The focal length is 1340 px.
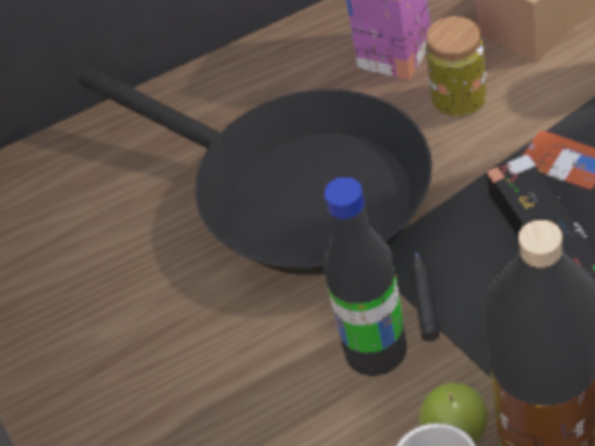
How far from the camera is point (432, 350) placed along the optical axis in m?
1.273

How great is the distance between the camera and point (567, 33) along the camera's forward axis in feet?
4.970

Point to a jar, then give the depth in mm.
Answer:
(456, 66), 1396 mm

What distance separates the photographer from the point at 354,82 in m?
1.518

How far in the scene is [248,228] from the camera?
55.07 inches

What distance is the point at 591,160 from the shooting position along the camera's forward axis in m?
1.386

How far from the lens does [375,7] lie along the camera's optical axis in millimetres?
1442

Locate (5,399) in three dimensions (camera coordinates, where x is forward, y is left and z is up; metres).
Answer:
(1.321, 0.266, -0.163)

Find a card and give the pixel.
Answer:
[567, 158]

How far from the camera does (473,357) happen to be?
49.53 inches

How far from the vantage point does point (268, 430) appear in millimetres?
1249
